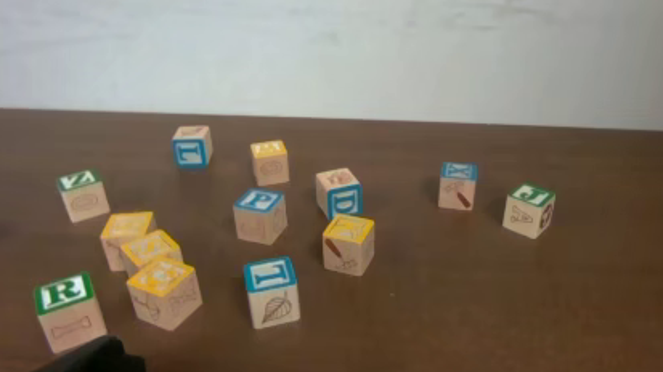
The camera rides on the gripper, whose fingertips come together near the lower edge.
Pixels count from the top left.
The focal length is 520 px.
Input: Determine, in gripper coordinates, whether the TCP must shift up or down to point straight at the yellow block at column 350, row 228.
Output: down
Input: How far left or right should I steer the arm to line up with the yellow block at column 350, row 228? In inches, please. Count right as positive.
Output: -1.0
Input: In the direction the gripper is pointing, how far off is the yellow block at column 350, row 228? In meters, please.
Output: 0.255
